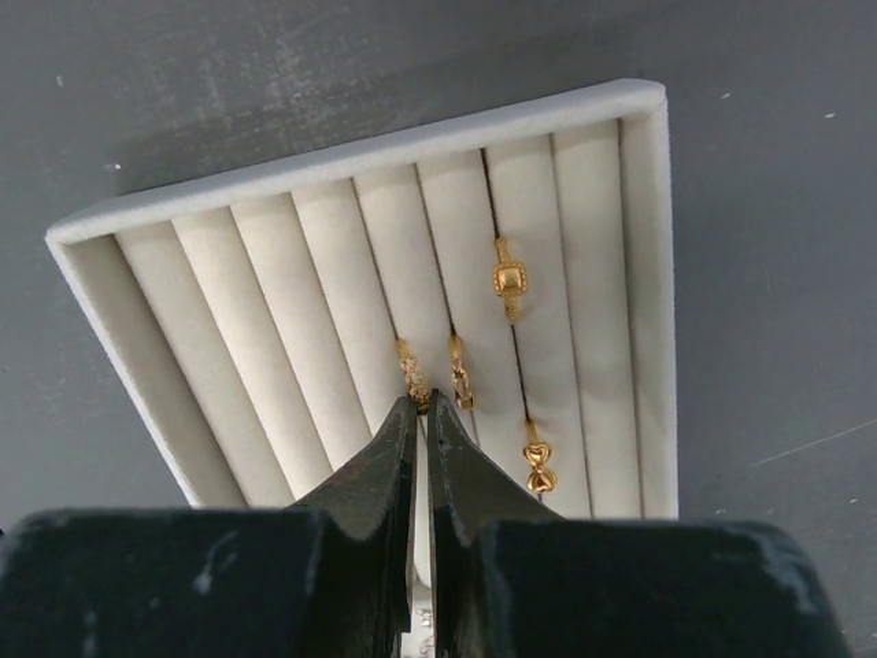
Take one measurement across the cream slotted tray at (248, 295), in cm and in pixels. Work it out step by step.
True size ≈ 13.7 cm
Edge pixels: (84, 310), (672, 298)
Size in pixels = sqrt((672 - 84)^2 + (310 - 298)^2) = 588 px
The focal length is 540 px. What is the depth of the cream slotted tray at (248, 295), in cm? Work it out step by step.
Depth = focal length * true size / size in pixels = 540 * 13.7 / 588 = 12.6 cm
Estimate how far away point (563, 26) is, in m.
0.123
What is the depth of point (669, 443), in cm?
14.6
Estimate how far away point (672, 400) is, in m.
0.137
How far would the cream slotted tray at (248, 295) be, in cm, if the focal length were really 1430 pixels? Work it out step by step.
Depth = focal length * true size / size in pixels = 1430 * 13.7 / 588 = 33.3 cm
